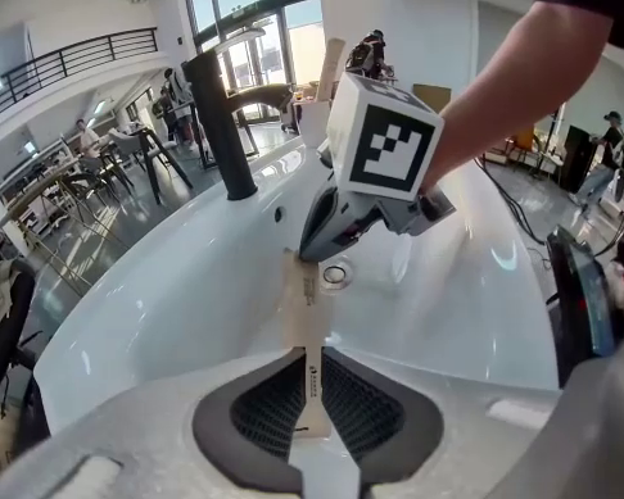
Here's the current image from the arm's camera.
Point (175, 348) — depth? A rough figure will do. 136 mm.
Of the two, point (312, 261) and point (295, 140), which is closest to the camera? Point (312, 261).
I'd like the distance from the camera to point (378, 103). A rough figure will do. 94 mm.
